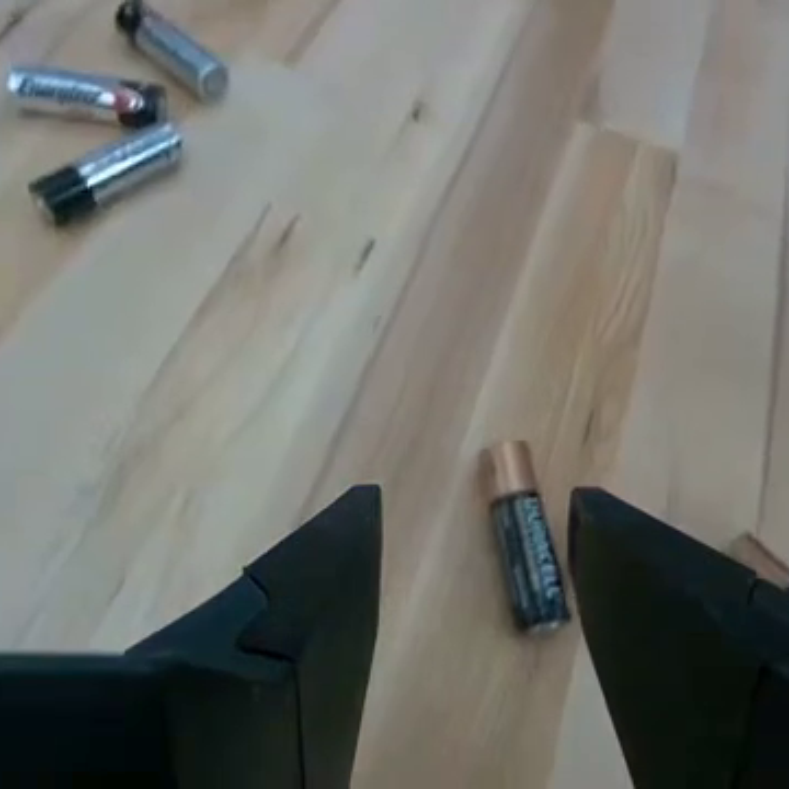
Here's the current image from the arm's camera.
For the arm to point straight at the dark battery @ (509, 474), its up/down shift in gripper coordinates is 2.8 centimeters down.
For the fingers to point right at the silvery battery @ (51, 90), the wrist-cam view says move up.
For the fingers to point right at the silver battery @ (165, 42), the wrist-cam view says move up.
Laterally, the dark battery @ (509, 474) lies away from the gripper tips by 1.6 centimeters to the right.
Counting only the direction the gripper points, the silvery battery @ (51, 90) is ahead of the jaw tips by 16.4 centimeters.
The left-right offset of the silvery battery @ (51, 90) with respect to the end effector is 13.3 centimeters to the left.
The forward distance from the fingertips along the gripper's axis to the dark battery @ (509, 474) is 7.7 centimeters.
